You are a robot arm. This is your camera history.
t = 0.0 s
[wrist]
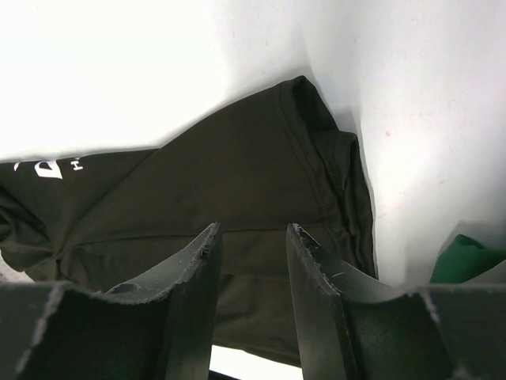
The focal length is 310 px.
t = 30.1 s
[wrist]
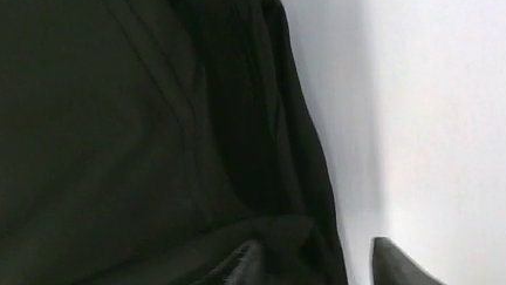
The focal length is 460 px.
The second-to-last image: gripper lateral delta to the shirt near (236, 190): left by 1.5 cm
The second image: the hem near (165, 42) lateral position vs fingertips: left by 4.5 cm
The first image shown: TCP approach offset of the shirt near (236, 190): 8.3 cm
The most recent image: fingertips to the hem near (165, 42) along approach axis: 3.9 cm
